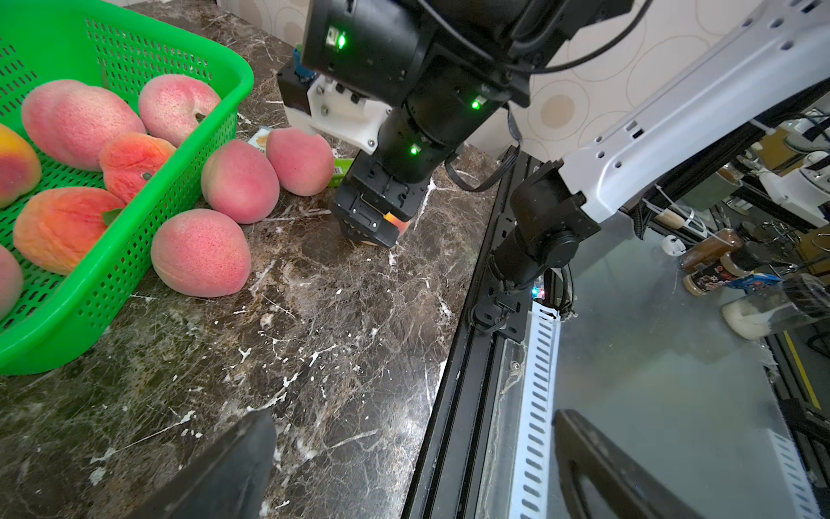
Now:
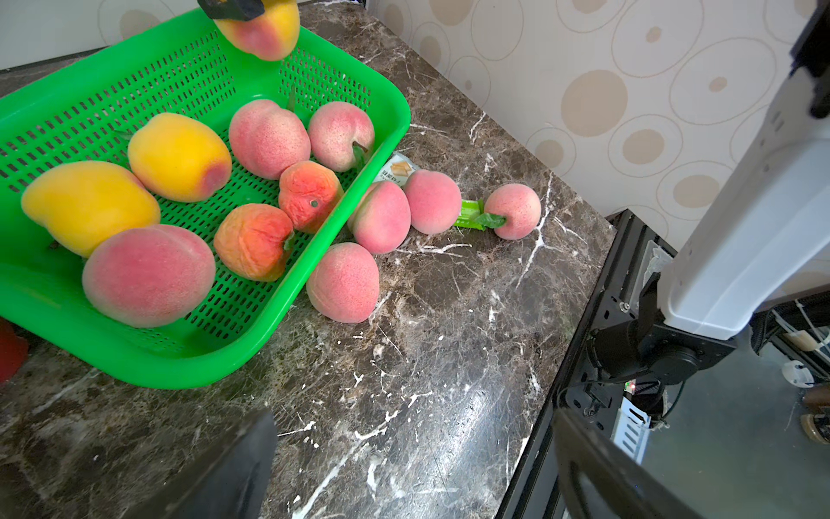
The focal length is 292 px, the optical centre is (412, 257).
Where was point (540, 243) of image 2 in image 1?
[432, 187]
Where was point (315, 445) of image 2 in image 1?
[198, 435]
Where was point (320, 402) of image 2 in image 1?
[199, 389]
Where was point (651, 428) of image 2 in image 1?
[562, 321]
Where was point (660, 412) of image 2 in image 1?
[567, 304]
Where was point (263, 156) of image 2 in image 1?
[73, 139]
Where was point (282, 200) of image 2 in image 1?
[106, 181]
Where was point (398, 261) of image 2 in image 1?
[280, 229]
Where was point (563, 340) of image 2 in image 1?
[468, 266]
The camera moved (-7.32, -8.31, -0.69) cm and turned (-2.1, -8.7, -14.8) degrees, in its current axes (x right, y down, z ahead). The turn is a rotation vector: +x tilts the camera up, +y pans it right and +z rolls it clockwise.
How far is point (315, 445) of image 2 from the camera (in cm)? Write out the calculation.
Same point in image 1: (198, 435)
Lens distortion: small, but non-square pixels can throw off triangulation
Estimated depth: about 27.2 cm
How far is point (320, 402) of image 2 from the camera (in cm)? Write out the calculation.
Same point in image 1: (199, 389)
Lens distortion: small, but non-square pixels can throw off triangulation
Estimated depth: about 28.8 cm
